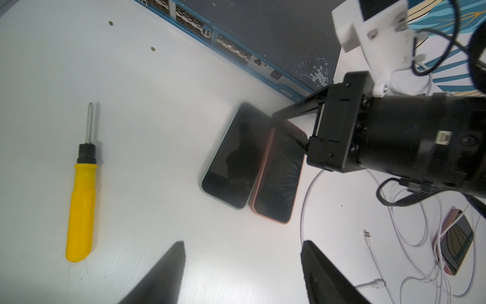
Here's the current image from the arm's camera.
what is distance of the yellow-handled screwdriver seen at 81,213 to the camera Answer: 0.176 m
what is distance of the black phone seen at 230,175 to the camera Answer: 0.243 m
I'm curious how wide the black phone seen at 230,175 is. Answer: 0.067 m
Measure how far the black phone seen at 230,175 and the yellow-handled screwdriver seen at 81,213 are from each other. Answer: 0.166 m
